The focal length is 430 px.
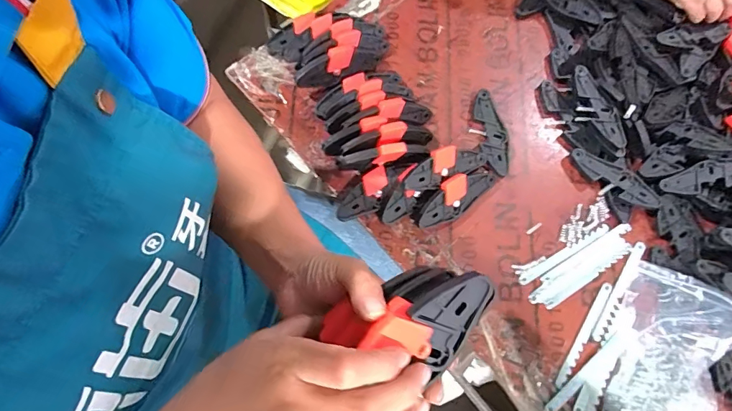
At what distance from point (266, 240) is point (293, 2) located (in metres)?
0.72

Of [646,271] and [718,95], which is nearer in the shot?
[646,271]

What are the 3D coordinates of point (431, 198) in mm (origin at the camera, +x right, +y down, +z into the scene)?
(85, -9, 553)

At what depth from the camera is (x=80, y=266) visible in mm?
220

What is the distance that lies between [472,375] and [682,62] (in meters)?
0.81

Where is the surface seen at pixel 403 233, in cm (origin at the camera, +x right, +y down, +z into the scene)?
(5.0, 3.7, 56.9)

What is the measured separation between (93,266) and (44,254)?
3.2 centimetres

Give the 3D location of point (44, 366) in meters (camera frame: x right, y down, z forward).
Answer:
(-0.159, 0.080, 0.213)

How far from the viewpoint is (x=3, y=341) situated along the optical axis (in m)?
0.19

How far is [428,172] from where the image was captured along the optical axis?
56.4 cm

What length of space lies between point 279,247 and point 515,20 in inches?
22.18

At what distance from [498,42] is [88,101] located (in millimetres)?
614

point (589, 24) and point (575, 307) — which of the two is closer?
point (575, 307)

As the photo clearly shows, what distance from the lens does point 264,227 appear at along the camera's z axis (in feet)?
1.20

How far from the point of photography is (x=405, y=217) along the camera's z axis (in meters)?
0.57

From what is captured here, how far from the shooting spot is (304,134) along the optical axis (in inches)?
23.42

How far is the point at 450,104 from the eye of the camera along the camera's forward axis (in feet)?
2.09

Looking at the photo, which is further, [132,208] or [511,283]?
[511,283]

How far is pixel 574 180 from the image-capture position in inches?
24.16

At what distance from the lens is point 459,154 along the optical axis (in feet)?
1.93

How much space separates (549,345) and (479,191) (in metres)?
0.21

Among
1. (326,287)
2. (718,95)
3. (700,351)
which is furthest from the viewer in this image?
(718,95)

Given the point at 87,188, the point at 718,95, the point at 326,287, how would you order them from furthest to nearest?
1. the point at 718,95
2. the point at 326,287
3. the point at 87,188
